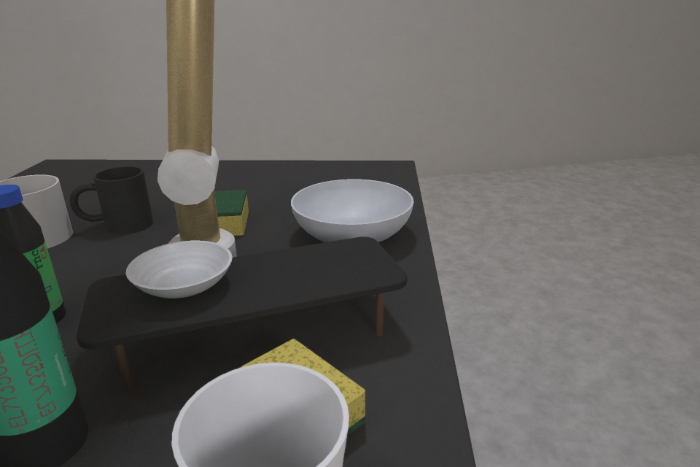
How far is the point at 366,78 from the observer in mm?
2888

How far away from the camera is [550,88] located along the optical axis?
3.165m

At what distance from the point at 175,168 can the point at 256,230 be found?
20.1 centimetres

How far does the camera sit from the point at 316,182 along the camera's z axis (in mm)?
921

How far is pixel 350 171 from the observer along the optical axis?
0.975 meters

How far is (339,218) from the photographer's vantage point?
2.479 ft

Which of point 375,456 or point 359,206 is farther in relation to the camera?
point 359,206

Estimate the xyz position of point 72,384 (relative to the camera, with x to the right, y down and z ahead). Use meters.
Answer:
(-0.205, 0.111, 0.378)

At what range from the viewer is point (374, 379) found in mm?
451

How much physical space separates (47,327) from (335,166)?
27.96 inches

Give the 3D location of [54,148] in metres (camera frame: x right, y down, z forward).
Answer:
(-1.550, -0.445, 2.680)

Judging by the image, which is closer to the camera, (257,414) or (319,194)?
(257,414)

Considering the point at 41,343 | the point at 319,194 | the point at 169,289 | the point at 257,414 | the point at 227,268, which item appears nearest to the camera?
the point at 257,414

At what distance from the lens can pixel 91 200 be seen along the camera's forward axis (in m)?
0.853

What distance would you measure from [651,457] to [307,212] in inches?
45.12

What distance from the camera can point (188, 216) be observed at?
0.592 meters

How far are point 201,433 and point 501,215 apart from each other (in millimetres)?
2536
